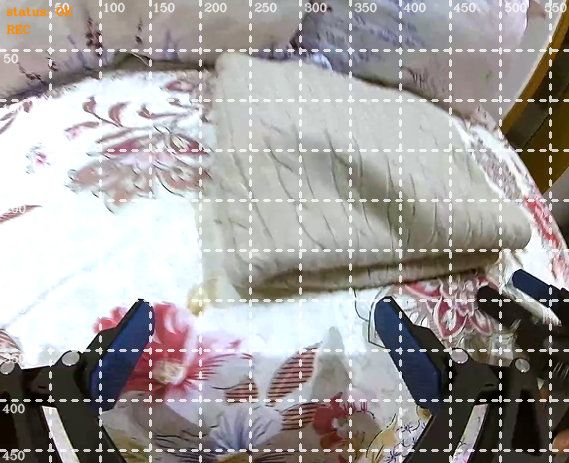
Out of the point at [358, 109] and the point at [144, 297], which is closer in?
The point at [144, 297]
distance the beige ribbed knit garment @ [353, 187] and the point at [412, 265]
2.6 inches
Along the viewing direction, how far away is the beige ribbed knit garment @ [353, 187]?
4.8 inches
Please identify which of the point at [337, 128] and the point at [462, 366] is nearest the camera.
The point at [462, 366]
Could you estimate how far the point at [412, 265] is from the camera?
5.9 inches
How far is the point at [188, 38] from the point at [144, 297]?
10.0 inches
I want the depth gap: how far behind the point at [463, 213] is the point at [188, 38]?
3.1 inches
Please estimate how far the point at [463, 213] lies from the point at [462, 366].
4.1 inches
